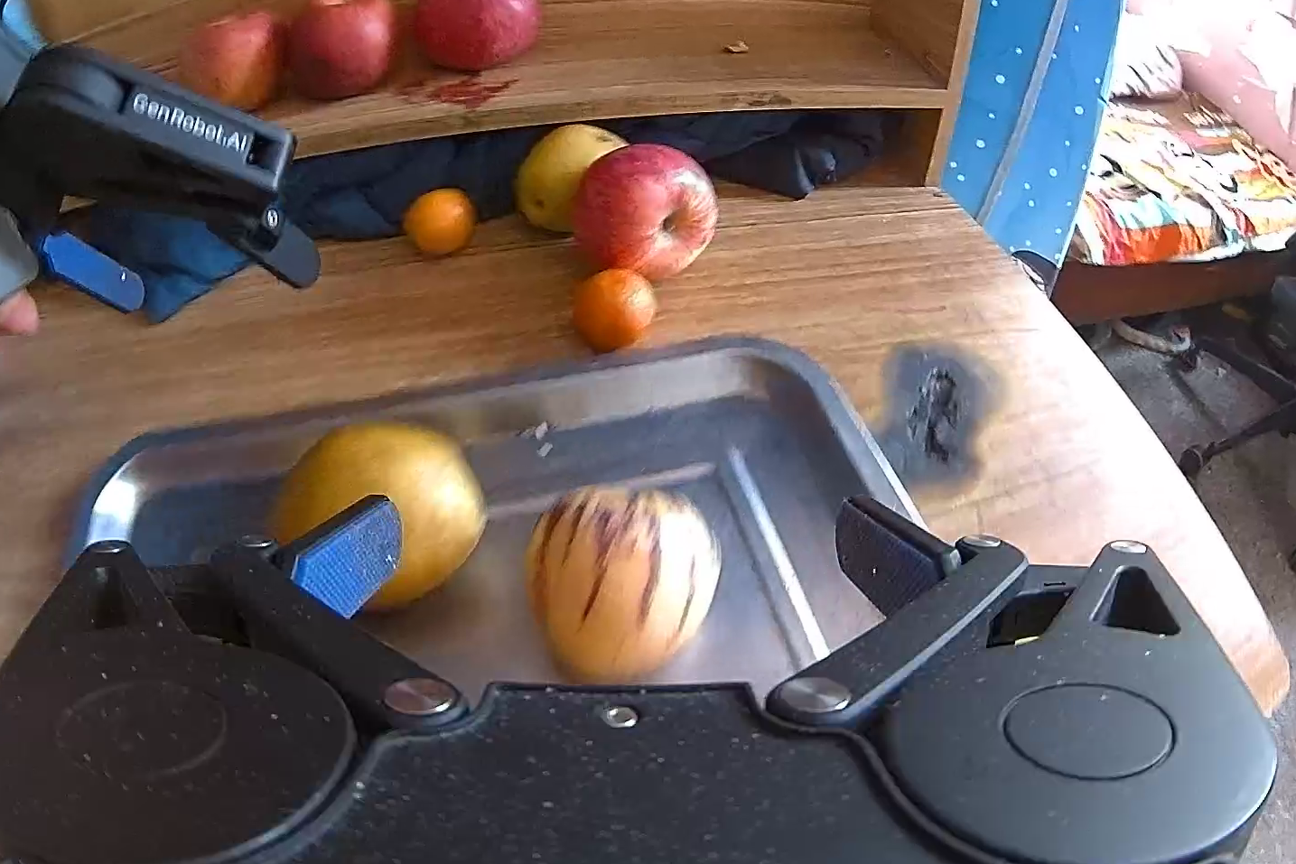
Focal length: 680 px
I'm curious how wide the red apple near (x=643, y=211) is. In mm, please. Leave out the unit. 64
Give me the range from the camera to the steel tray. In mm, please. Leave out the unit. 254
Quick one: depth of the yellow pear near (x=553, y=171), in mm? Leave out the unit. 320
